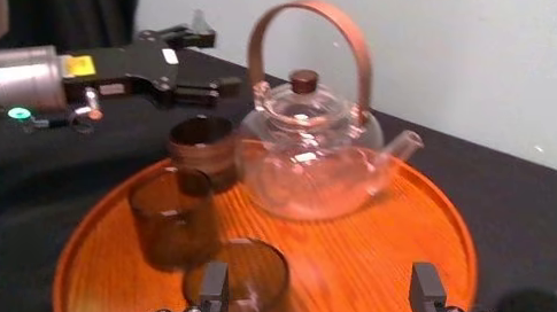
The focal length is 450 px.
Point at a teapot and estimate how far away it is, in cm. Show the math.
Location: (314, 160)
Edge pixels: (256, 23), (357, 208)
Apparent size = sqrt((357 - 256)^2 + (208 - 23)^2) = 211 px
Physical size: about 19.2 cm
Distance = focal length * physical size / apparent size = 450 * 19.2 / 211 = 40.9 cm
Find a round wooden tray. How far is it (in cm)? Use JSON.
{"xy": [352, 260], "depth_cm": 36.8}
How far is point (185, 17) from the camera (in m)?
0.931
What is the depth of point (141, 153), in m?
0.555
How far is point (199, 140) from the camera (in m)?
0.480
